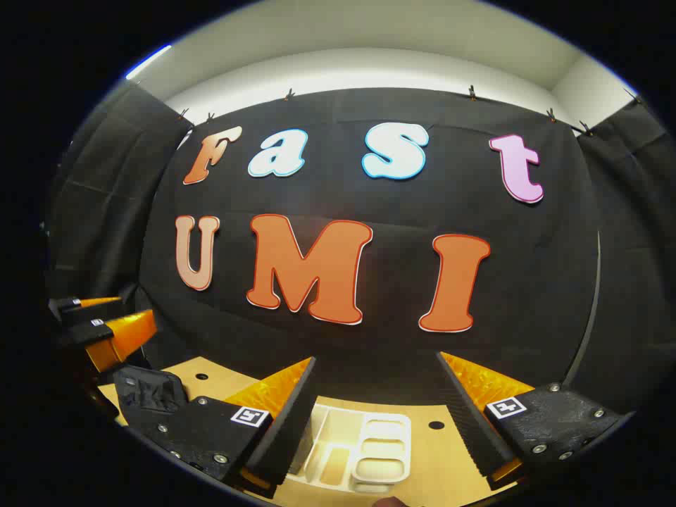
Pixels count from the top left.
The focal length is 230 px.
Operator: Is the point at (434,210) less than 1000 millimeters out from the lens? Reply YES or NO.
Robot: YES
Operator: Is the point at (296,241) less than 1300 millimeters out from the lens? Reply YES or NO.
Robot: YES
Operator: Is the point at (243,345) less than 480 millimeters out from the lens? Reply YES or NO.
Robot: NO
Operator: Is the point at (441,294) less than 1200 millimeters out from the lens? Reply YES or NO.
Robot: YES
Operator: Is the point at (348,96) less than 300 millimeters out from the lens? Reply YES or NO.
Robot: NO
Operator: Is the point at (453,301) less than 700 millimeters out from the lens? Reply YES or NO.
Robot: YES
